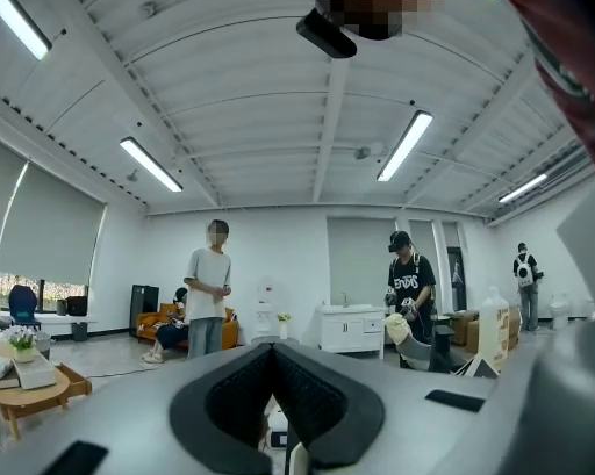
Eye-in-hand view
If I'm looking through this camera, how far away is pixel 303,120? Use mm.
1791

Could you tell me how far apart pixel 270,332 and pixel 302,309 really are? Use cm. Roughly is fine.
68

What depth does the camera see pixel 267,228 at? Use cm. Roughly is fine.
320

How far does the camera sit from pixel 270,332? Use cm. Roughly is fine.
239

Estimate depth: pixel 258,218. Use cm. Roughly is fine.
325

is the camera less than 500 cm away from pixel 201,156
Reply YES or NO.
YES

